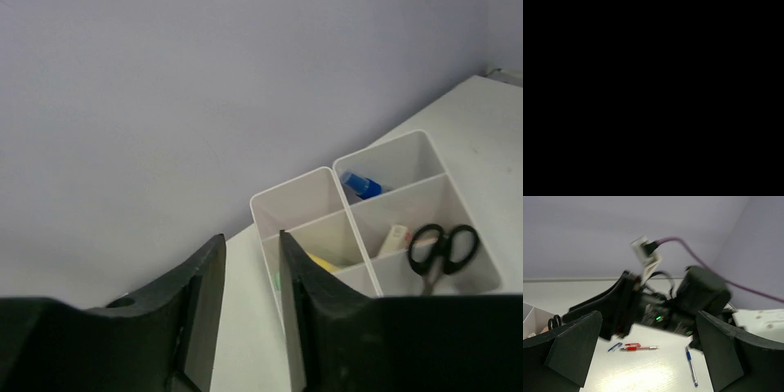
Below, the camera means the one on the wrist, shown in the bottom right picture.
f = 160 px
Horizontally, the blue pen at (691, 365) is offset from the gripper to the right.
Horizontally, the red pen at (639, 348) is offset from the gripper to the left.
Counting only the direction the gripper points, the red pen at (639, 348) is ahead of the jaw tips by 11.3 centimetres.
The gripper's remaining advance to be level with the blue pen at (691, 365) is 7.0 centimetres.
